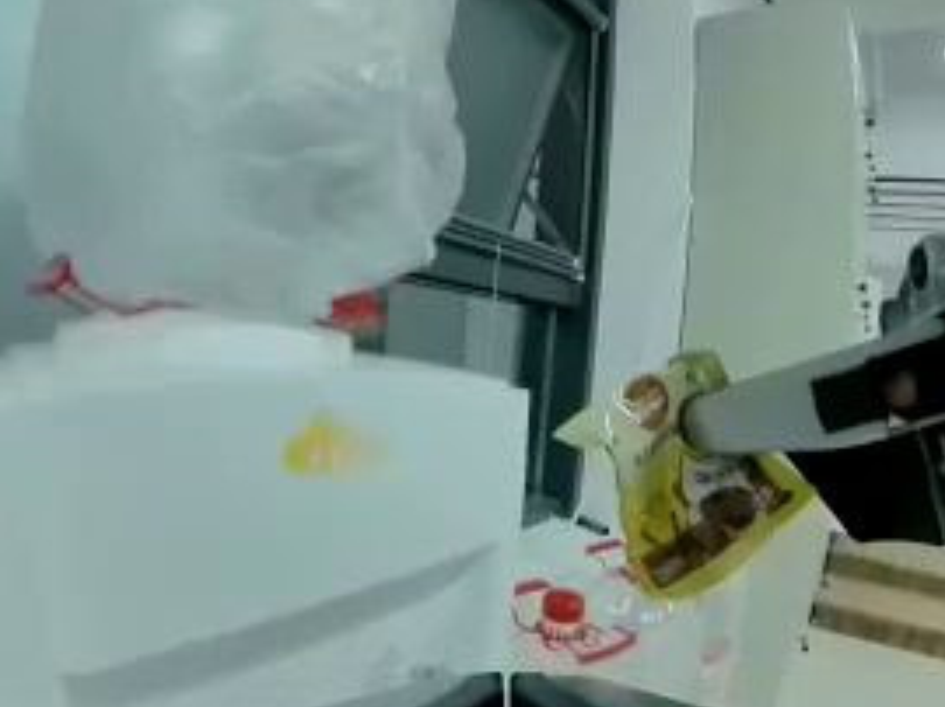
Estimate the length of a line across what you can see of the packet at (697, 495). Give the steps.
Real span ≈ 8.1 cm
Endpoints: (627, 386), (741, 563)
Apparent span = √((741 - 627)² + (563 - 386)²) = 211 px
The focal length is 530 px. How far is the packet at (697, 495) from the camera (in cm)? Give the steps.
Depth = focal length × real span / apparent span = 530 × 8.1 / 211 = 20.3 cm
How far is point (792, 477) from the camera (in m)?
0.19
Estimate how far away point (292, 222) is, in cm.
24.2
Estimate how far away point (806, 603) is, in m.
1.25
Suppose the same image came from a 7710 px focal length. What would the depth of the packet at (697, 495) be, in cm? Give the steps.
Depth = focal length × real span / apparent span = 7710 × 8.1 / 211 = 296.0 cm
